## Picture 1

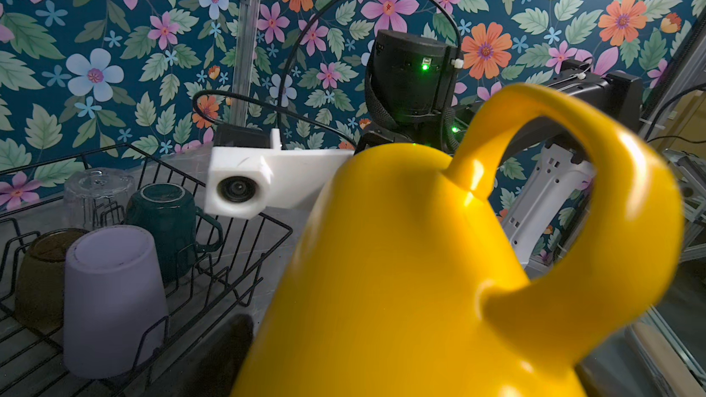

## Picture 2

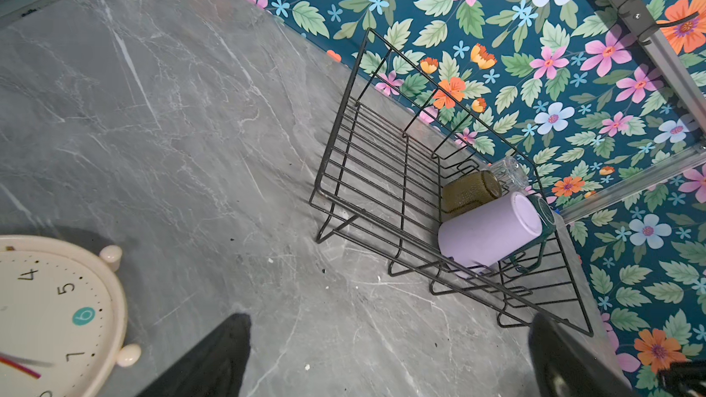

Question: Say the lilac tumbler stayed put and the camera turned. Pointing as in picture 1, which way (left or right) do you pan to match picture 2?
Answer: Left

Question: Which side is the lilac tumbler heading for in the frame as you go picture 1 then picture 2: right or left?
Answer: Right

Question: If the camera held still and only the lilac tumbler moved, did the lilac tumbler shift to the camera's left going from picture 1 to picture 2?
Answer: No

